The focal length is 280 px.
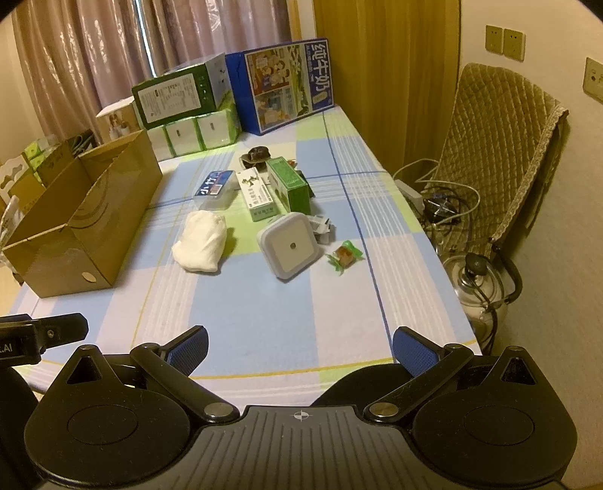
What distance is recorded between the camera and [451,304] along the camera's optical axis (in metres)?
0.295

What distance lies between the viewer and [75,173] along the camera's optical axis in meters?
0.503

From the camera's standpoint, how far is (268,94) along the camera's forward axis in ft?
2.043

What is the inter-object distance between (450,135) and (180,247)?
932 millimetres

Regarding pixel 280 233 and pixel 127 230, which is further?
pixel 127 230

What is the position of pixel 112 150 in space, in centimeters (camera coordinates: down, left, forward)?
(-25.8, 43.8, 51.7)

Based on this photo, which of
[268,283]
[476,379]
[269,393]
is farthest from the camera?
[268,283]

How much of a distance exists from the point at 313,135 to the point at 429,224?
48.9 cm

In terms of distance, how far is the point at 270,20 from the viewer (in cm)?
114.6

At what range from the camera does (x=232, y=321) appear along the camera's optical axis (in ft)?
1.045

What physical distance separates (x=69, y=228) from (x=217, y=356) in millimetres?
258

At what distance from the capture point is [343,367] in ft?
0.869

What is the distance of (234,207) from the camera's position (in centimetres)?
48.1

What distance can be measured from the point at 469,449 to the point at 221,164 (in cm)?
65.2

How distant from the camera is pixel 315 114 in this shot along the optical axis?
75.5cm

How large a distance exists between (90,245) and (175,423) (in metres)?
0.391

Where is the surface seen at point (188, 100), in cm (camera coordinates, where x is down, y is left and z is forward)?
(-38.9, 26.9, 56.5)

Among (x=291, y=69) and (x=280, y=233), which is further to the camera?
(x=291, y=69)

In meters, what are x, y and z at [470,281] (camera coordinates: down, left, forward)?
(0.038, -0.322, 0.463)

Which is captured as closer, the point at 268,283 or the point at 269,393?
the point at 269,393

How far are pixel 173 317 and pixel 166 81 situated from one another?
55.5 centimetres

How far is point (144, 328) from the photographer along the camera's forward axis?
0.320 m

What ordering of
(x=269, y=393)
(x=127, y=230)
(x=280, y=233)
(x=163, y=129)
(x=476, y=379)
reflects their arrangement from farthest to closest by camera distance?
1. (x=163, y=129)
2. (x=127, y=230)
3. (x=280, y=233)
4. (x=269, y=393)
5. (x=476, y=379)
